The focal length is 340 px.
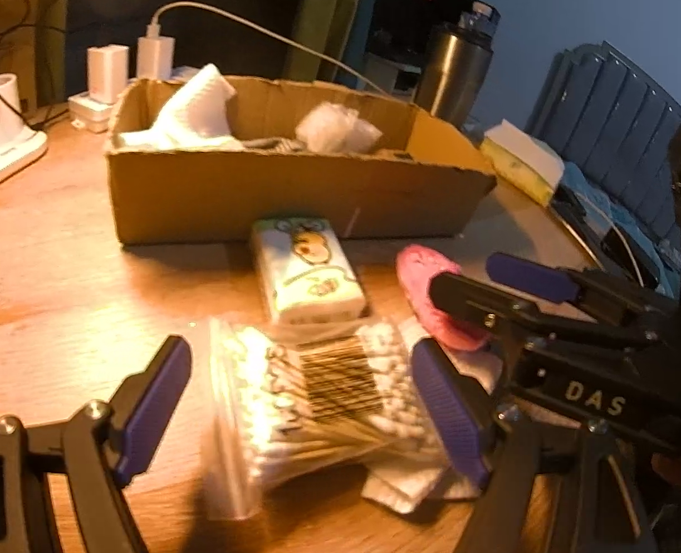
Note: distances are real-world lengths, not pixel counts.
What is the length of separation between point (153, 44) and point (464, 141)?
13.43 inches

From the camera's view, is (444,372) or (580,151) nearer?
(444,372)

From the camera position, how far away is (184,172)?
144 millimetres

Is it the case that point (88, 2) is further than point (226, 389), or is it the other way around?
point (88, 2)

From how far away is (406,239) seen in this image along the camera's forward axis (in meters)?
0.254

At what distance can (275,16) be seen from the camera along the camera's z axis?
2.408 ft

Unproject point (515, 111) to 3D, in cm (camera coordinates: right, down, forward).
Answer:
(109.9, -96.4, 170.3)

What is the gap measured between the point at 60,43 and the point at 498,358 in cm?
59.0

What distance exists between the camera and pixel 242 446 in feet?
0.337

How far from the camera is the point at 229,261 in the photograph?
190mm

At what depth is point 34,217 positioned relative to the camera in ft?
0.520

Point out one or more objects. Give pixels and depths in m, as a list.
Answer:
- cotton swabs [323,395]: 0.117 m
- cartoon [309,273]: 0.167 m

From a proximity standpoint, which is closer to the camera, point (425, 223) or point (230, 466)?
point (230, 466)

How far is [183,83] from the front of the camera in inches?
8.13

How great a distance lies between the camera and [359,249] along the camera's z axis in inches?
9.03

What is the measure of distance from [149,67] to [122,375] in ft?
1.153

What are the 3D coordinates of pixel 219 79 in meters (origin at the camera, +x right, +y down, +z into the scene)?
(-0.087, -0.146, 0.211)

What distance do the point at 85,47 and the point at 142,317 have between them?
64.7 cm
